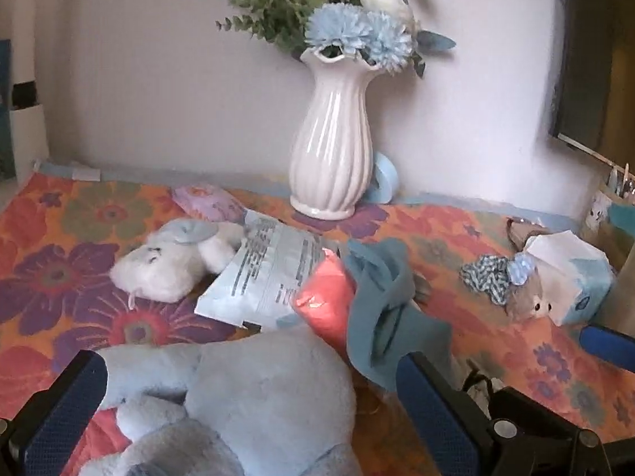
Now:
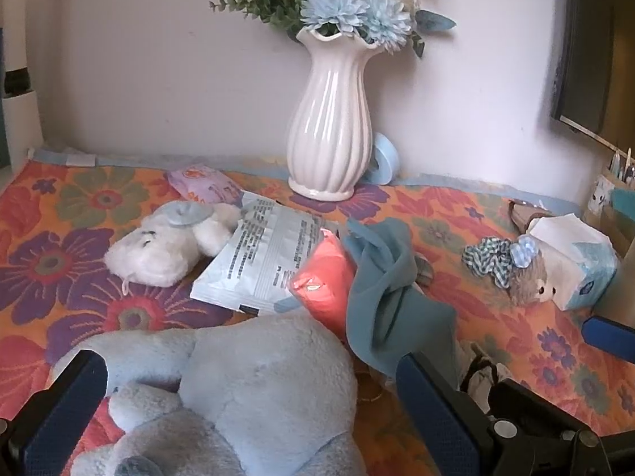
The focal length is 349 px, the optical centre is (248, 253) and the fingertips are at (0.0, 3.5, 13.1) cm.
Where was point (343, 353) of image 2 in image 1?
[343, 368]
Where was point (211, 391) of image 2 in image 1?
[216, 403]
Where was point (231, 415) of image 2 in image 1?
[235, 426]
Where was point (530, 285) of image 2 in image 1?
[527, 301]
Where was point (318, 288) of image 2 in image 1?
[320, 305]
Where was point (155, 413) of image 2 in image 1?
[161, 423]
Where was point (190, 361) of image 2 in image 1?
[196, 374]
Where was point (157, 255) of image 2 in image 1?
[163, 272]
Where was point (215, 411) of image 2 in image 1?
[220, 422]
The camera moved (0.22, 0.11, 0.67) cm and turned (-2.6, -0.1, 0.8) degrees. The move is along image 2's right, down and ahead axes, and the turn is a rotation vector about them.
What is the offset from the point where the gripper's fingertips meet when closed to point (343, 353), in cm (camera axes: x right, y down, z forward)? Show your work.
In image 1: (343, 368)
Lens distortion: small
With the camera's turn undone = (343, 368) rotated by (2.6, 0.1, -0.8) degrees = (344, 349)
Disparity in y = 349 - 353 = -4 px, too small to triangulate
Estimated depth ≈ 12.5 cm
Right of the camera ≈ 3.6 cm
Down from the camera ≈ 3.8 cm
Offset = (right, down, depth) - fingertips = (3.6, 3.8, 12.5) - (0.0, 3.5, 13.1) = (3.6, 0.3, -0.6) cm
Between the fingers? maybe
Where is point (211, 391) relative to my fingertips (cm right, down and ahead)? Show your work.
In image 1: (216, 403)
Lens distortion: small
With the camera's turn undone = (216, 403) rotated by (2.6, 0.1, -0.8) degrees = (219, 385)
Disparity in x = 219 - 211 = 8 px, too small to triangulate
Estimated depth ≈ 11.6 cm
Right of the camera ≈ -1.3 cm
Down from the camera ≈ 4.9 cm
Offset = (right, down, depth) - fingertips = (-1.3, 4.9, 11.6) - (0.0, 3.5, 13.1) = (-1.3, 1.4, -1.5) cm
Between the fingers? maybe
